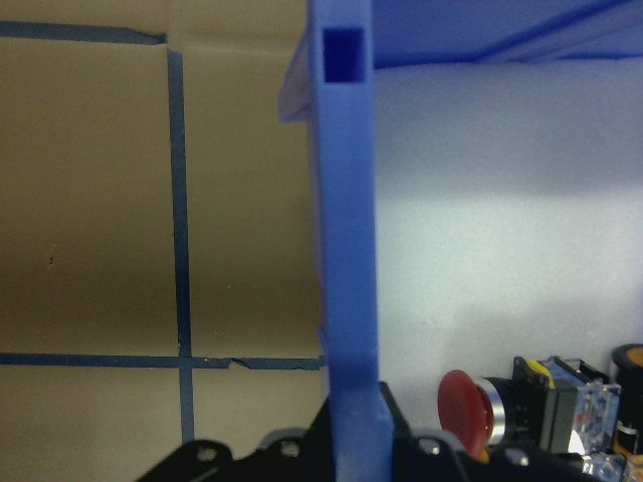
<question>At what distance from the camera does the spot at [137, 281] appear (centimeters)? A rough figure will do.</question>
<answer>36 cm</answer>
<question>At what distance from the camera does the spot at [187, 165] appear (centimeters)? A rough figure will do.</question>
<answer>34 cm</answer>
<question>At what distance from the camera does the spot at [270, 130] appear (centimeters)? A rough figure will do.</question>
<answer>33 cm</answer>
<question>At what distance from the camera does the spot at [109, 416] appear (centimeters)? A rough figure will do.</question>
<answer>38 cm</answer>
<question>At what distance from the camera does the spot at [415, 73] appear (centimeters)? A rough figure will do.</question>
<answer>21 cm</answer>
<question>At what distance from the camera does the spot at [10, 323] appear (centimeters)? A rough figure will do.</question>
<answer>36 cm</answer>
